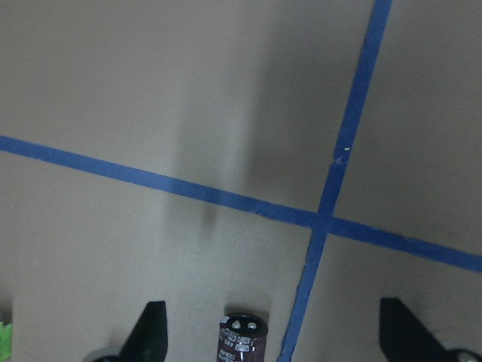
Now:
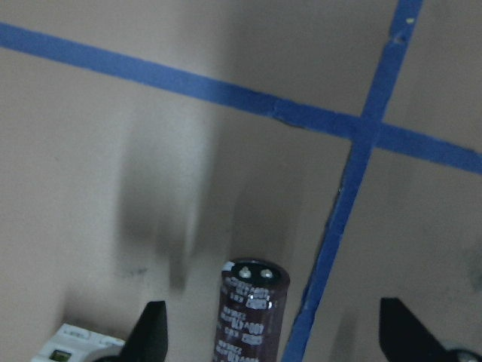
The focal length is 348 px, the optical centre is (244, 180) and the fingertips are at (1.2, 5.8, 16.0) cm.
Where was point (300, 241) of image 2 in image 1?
[278, 301]
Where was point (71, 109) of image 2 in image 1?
[120, 209]
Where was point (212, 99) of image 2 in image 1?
[213, 201]
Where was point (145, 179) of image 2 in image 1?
[168, 255]
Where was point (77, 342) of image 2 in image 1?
out of view
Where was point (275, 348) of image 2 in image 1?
out of view
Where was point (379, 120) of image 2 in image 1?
[331, 215]
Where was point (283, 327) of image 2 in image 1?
out of view
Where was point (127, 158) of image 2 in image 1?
[156, 241]
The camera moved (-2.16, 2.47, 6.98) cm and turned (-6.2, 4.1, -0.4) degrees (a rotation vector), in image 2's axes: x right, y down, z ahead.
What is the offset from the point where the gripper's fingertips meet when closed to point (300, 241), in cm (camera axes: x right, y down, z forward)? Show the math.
Same point in image 1: (278, 301)
Lens distortion: small
With the camera's turn undone = (278, 301) rotated by (6.2, -4.1, 0.4) degrees = (252, 260)
Parallax in x = 252 - 300 = -48 px
Pixels from centre = 252 - 244 = 8 px
Depth = (focal length · move right - pixels from centre · move ahead) / parallax = (348 · (-2.16) - 8 · 6.98) / (-48) = (-751.68 - 55.84) / (-48) = -807.52 / (-48) = 16.8 cm
Right of the camera = (x - centre x) · depth / focal length = (300 - 244) · 16.8 / 348 = 2.7 cm
Down from the camera = (y - centre y) · depth / focal length = (241 - 180) · 16.8 / 348 = 2.9 cm
From the fingertips = (right, down, depth) - fingertips = (2.7, 2.9, 16.8) - (1.2, 5.8, 16.0) = (1.5, -2.9, 0.8) cm
Between the fingers? no
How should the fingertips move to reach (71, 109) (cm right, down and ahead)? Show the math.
Same point in image 1: (120, 209)
Lens distortion: small
With the camera's turn undone = (120, 209) rotated by (6.2, -4.1, 0.4) degrees = (91, 171)
Parallax in y = 171 - 109 = 62 px
Pixels from centre = 171 - 180 = -9 px
Depth = (focal length · move down - pixels from centre · move ahead) / parallax = (348 · 2.47 - (-9) · 6.98) / 62 = (859.56 - (-62.82)) / 62 = 922.38 / 62 = 14.9 cm
Right of the camera = (x - centre x) · depth / focal length = (71 - 244) · 14.9 / 348 = -7.4 cm
Down from the camera = (y - centre y) · depth / focal length = (109 - 180) · 14.9 / 348 = -3.0 cm
From the fingertips = (right, down, depth) - fingertips = (-7.4, -3.0, 14.9) - (1.2, 5.8, 16.0) = (-8.6, -8.8, -1.1) cm
Between the fingers? no
